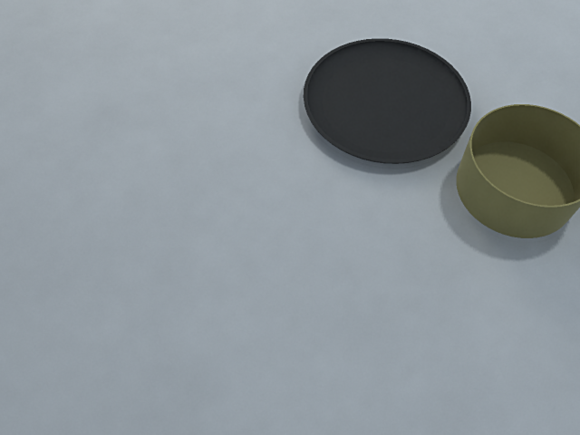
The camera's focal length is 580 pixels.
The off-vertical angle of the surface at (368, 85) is 90°.
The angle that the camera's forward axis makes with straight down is 32°.
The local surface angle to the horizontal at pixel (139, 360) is 0°.
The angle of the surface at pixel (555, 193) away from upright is 90°.
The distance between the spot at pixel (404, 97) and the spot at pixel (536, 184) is 142 mm.
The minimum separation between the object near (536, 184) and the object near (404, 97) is 13 mm.
